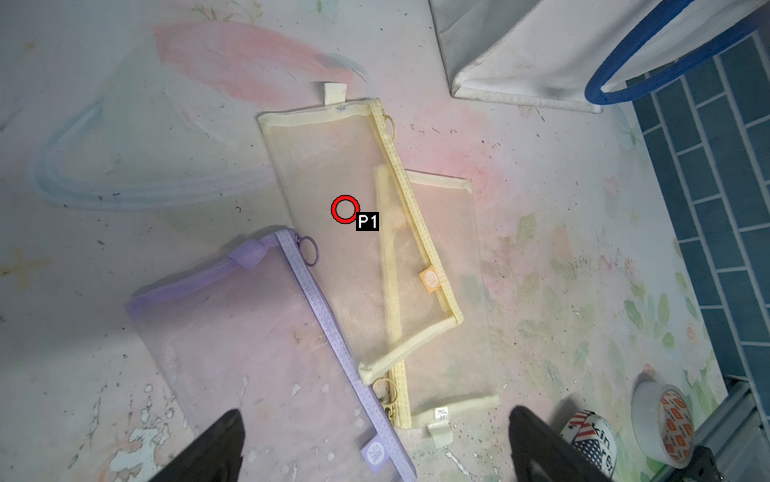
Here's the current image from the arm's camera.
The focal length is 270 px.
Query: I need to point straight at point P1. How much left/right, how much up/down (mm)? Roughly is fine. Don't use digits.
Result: left by twenty-nine millimetres; up by thirteen millimetres
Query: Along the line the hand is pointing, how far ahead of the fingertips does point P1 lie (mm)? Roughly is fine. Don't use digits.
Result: one hundred seventy-nine millimetres
